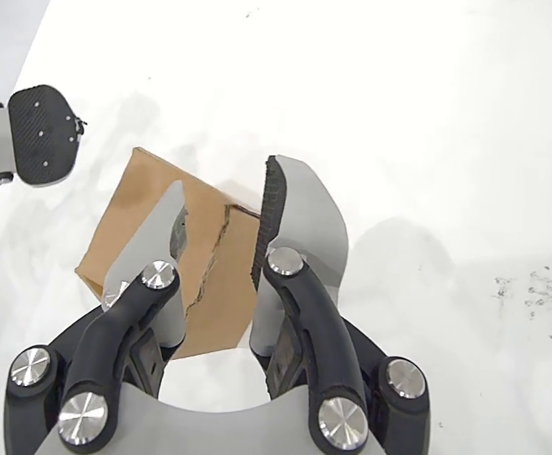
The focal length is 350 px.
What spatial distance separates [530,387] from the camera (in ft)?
0.544

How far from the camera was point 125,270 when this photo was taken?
3.51 inches

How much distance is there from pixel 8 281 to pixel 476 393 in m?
0.411

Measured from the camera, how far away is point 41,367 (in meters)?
0.069

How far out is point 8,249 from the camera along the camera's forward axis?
353 millimetres

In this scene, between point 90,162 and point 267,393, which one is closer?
point 267,393

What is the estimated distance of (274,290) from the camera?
0.085 meters

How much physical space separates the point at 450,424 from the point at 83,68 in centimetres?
45.0

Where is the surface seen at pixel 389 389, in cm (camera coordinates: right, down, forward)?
(2.2, 3.2, 7.5)

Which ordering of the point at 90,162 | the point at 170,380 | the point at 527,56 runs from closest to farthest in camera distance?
the point at 527,56 → the point at 170,380 → the point at 90,162

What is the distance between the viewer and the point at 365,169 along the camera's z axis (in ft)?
0.693

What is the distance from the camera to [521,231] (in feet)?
0.576

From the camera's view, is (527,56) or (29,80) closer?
(527,56)

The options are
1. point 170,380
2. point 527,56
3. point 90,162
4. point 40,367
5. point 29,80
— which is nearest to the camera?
point 40,367

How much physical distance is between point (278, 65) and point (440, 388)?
22.2 cm

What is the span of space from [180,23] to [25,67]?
29.1 centimetres

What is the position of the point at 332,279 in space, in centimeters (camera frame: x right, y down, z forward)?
(1.4, 1.4, 9.7)

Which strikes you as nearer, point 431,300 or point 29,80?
point 431,300

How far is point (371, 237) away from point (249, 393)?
116 mm

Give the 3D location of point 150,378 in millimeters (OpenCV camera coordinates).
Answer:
(-29, 35, 81)

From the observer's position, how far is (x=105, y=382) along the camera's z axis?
0.063m

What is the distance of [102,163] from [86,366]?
0.972 feet

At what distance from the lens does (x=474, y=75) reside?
19.4cm
